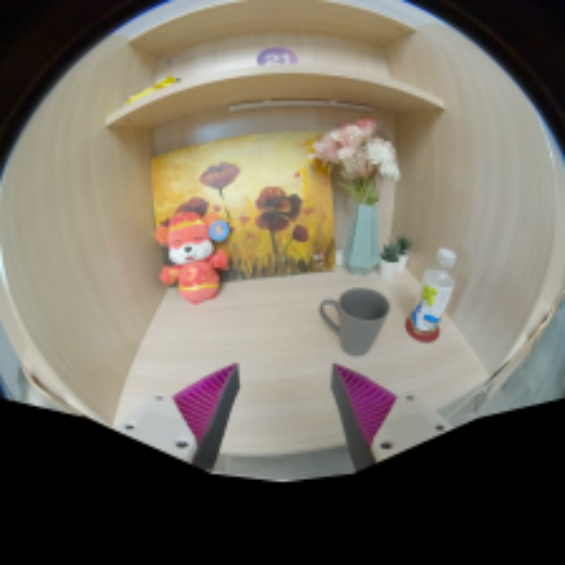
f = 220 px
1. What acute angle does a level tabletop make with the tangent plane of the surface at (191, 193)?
77 deg
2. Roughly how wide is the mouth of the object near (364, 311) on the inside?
8.2cm
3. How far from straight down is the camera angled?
57 deg
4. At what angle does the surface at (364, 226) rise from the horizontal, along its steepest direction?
82 deg
